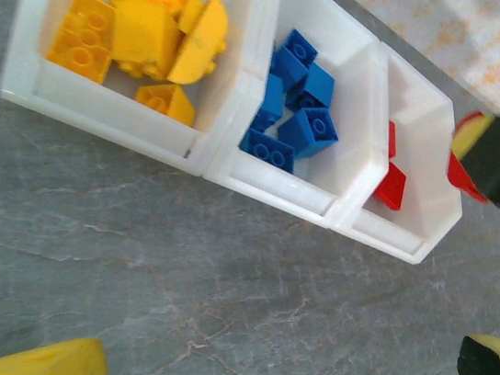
Question: In the tool frame, what's the up-or-down component of the offset to the blue lego at pixel (309, 130) from the tool axis? Measure in cm.
Answer: up: 0.9

Question: How far ahead of your fingertips is the blue lego at pixel (309, 130), counting only the way the gripper faces? Measure in cm.
Answer: 23.4

Question: Should the TCP slide left or right to align with the blue lego at pixel (309, 130)?
Answer: right

